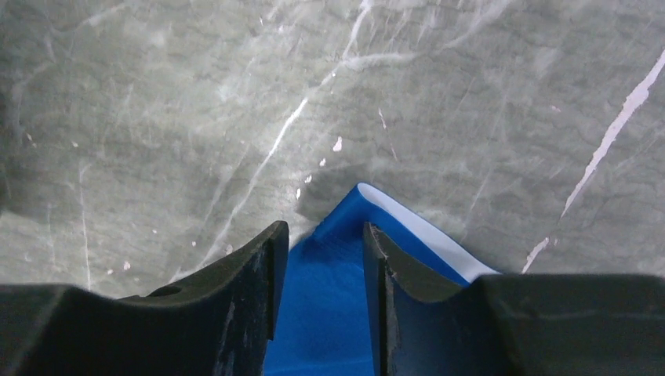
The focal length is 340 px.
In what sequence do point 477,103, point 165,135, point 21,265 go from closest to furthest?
point 477,103
point 165,135
point 21,265

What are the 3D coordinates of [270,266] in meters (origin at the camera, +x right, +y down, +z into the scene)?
(-0.024, 0.028, 0.119)

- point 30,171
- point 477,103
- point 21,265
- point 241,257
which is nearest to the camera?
point 241,257

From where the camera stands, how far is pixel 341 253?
162mm

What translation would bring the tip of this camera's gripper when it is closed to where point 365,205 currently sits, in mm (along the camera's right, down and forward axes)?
(18, -10, 4)

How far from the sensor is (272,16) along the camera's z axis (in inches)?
5.44

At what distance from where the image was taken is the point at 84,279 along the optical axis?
8.00 inches

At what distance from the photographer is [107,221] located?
0.186 metres

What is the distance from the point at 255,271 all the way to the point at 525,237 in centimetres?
12.0

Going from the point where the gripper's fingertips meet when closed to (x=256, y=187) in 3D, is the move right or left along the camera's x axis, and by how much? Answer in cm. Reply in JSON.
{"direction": "left", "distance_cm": 3.4}

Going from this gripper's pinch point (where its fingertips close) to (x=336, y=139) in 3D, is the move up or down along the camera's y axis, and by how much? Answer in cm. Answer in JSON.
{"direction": "up", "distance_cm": 4.0}

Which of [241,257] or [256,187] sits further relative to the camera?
[256,187]

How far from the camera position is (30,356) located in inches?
1.20

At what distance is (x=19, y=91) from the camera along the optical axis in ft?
0.553

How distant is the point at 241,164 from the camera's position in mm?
162

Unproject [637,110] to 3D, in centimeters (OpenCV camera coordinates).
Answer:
(11.3, -2.9, 12.7)

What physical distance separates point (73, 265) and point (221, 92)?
147 millimetres

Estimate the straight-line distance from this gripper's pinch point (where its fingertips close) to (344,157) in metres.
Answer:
0.033

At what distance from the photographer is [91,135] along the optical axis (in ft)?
0.558

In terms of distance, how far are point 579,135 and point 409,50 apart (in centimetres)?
7.5

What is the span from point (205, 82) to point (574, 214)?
0.171 meters

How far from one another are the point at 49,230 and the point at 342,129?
0.600 ft

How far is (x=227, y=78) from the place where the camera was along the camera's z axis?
149 millimetres

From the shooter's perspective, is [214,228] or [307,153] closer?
[307,153]

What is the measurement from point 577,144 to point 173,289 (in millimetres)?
151

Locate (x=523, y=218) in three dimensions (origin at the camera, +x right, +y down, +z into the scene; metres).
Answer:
(0.081, 0.014, 0.148)

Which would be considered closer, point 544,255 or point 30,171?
point 544,255
